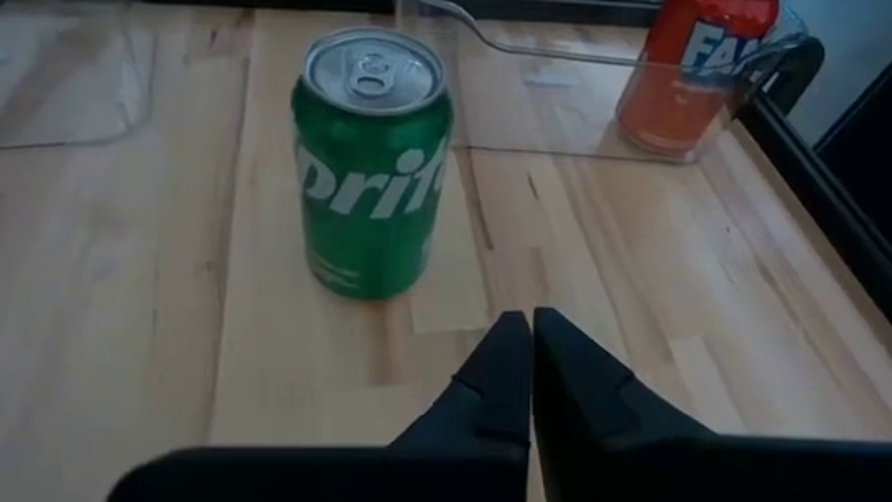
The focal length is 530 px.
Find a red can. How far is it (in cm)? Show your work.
Location: (716, 17)
Edge pixels: (654, 26), (734, 72)
Apparent span = sqrt((734 - 654)^2 + (72 - 26)^2) = 92 px
True span ≈ 5.8 cm
Distance = focal length * true span / apparent span = 530 * 5.8 / 92 = 33.4 cm
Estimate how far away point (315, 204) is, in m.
0.231
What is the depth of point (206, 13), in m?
0.421
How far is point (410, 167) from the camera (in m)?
0.212
